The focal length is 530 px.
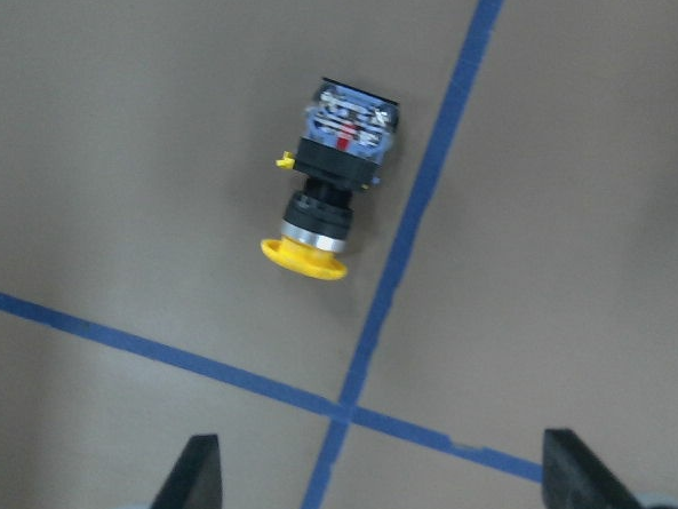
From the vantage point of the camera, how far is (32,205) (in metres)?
0.260

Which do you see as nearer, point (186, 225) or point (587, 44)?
point (587, 44)

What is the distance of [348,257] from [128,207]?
0.355ft

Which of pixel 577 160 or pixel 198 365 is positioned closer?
pixel 577 160

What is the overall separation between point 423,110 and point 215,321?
0.465ft

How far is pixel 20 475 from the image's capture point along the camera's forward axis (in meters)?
0.305

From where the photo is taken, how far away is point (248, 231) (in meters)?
0.249

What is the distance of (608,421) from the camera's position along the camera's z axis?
0.252m

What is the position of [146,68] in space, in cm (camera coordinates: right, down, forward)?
(-8.6, -8.3, 23.6)

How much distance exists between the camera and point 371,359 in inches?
10.16

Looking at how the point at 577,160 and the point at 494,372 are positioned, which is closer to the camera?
the point at 577,160

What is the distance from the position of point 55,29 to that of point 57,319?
0.141 metres

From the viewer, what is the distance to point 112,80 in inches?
9.41

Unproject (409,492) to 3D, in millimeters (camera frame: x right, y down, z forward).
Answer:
(36, 122, 273)

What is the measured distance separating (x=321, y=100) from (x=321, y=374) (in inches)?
5.21

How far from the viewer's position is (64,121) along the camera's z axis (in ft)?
0.811

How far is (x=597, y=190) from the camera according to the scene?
0.228 meters

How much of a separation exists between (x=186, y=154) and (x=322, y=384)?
12.9 cm

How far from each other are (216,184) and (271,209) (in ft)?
0.092

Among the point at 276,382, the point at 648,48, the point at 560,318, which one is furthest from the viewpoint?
the point at 276,382

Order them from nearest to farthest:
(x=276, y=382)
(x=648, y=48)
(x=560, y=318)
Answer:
(x=648, y=48) → (x=560, y=318) → (x=276, y=382)

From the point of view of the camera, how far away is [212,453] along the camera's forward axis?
5.38 inches

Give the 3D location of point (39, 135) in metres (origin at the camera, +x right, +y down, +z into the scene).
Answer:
(-0.142, -0.056, 0.250)
